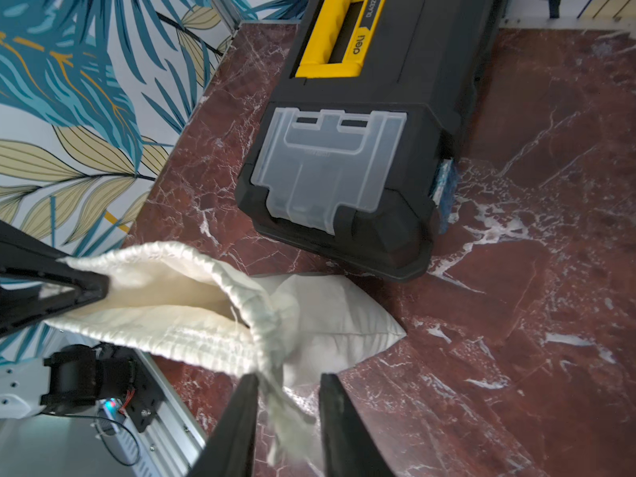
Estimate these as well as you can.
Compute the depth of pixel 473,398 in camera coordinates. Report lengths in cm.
31.5 centimetres
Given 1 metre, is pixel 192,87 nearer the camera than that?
yes
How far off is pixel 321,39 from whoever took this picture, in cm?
28.5 centimetres
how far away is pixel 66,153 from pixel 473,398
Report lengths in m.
0.795 metres
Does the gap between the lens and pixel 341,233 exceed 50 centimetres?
no
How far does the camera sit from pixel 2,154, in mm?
428 millimetres
